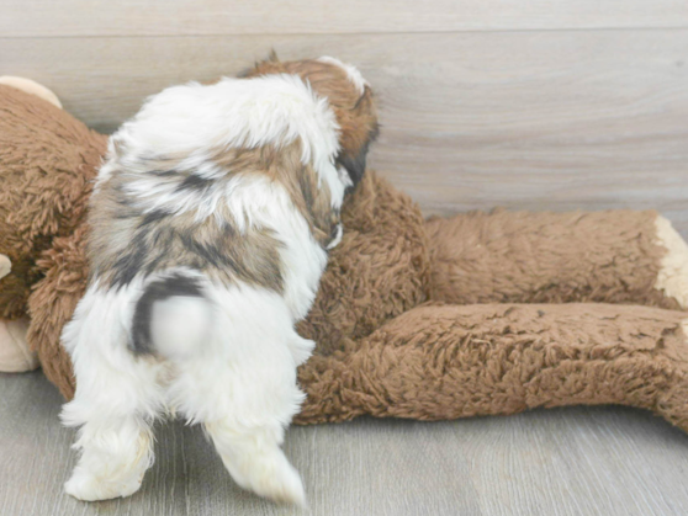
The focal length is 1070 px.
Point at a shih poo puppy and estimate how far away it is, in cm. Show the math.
Position in the image: (210, 267)
Endpoints: (132, 493), (284, 64)
Size in pixels = sqrt((284 - 132)^2 + (493 - 64)^2) = 455 px
True size: about 23.9 cm
Distance from the camera = focal length * true size / size in pixels = 1070 * 23.9 / 455 = 56.2 cm
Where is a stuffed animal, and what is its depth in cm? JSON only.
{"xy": [377, 291], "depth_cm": 64.6}
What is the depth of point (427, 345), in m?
0.625
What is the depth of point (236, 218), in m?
0.555
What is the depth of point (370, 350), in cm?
63.1
